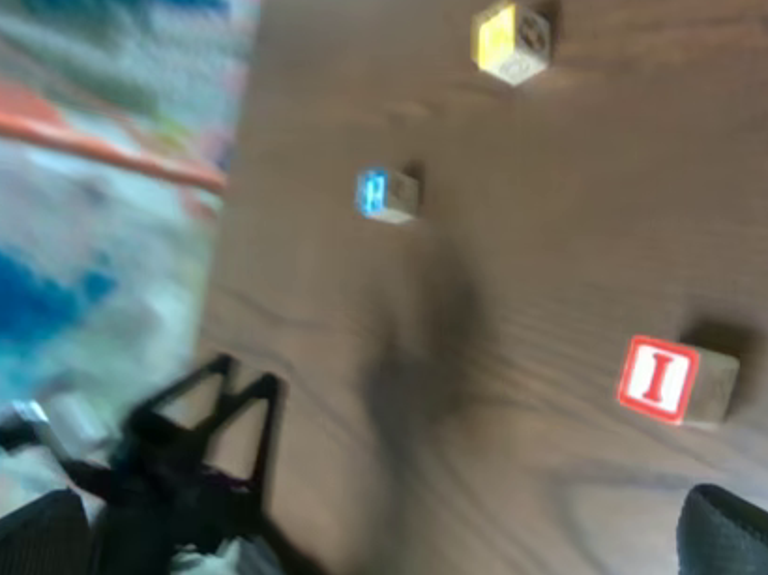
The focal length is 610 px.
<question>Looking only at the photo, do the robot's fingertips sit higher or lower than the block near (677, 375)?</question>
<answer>lower</answer>
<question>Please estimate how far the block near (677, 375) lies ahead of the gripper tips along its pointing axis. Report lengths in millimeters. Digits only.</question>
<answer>132</answer>
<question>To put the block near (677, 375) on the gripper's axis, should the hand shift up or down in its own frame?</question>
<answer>down</answer>
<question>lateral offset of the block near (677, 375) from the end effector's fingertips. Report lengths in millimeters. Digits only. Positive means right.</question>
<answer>+116</answer>
